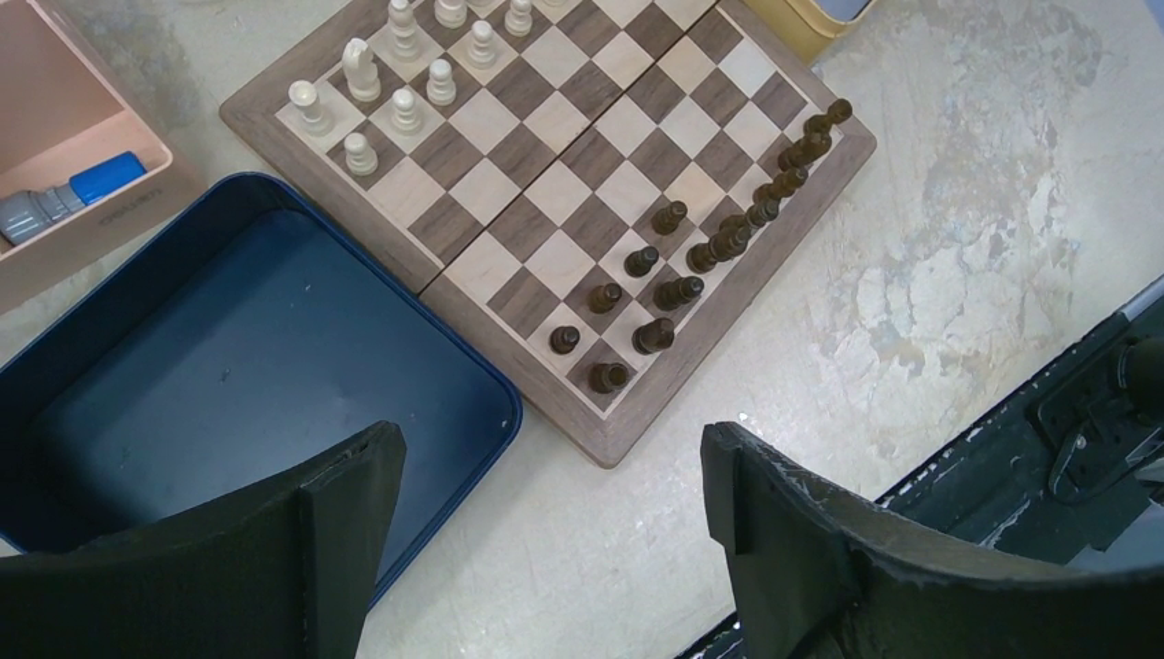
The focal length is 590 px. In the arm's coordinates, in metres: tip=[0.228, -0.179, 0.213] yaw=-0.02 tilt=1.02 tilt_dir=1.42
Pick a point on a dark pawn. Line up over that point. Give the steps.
Dark pawn: pixel (652, 337)
Going straight down, the gripper lands at: (510, 438)
Error right in the image ~ 0.075 m
Error up in the image ~ 0.055 m
Image right, in the arm's axes = (cos(yaw), sin(yaw)) = (cos(-0.02), sin(-0.02)) = (1.000, -0.020)
Image up, in the arm's axes = (-sin(yaw), cos(yaw)) = (0.020, 1.000)
Move = error right * image right + error up * image up = 0.075 * (1.000, -0.020) + 0.055 * (0.020, 1.000) = (0.076, 0.053) m
Goal = tip + move = (0.228, -0.179) + (0.076, 0.053) = (0.304, -0.126) m
Length of the move = sqrt(0.076**2 + 0.053**2) = 0.093 m
Lined up to begin with (within 0.02 m)? 0.093 >= 0.02, so no
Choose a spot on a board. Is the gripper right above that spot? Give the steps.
Board: pixel (503, 206)
Going straight down, the gripper lands at: (510, 438)
Error right in the image ~ -0.007 m
Error up in the image ~ 0.129 m
Image right, in the arm's axes = (cos(yaw), sin(yaw)) = (cos(-0.02), sin(-0.02)) = (1.000, -0.020)
Image up, in the arm's axes = (-sin(yaw), cos(yaw)) = (0.020, 1.000)
Move = error right * image right + error up * image up = -0.007 * (1.000, -0.020) + 0.129 * (0.020, 1.000) = (-0.004, 0.129) m
Goal = tip + move = (0.228, -0.179) + (-0.004, 0.129) = (0.224, -0.050) m
Length of the move = sqrt((-0.004)**2 + 0.129**2) = 0.129 m
Lined up (within 0.02 m)? 0.129 >= 0.02, so no
